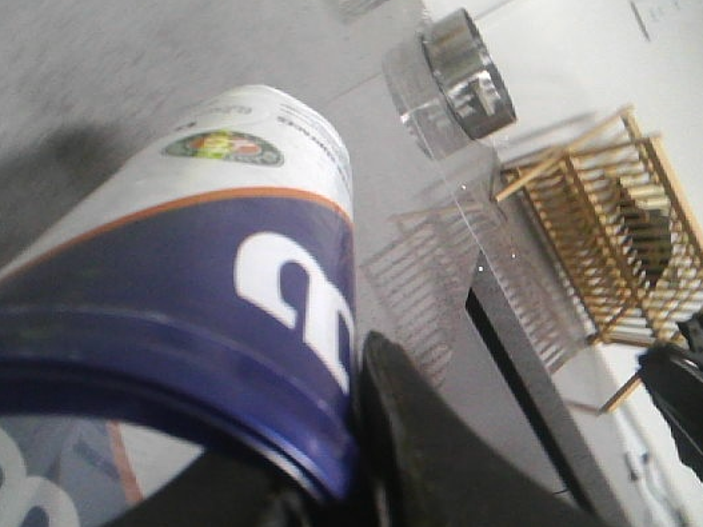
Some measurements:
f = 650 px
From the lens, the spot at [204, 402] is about 8 centimeters away.
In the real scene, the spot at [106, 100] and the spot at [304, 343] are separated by 27 centimeters, point to point.
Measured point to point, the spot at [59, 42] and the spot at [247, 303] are 28 centimeters apart.
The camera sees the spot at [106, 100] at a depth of 33 centimeters.
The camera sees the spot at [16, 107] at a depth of 27 centimeters.
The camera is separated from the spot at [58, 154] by 28 centimeters.
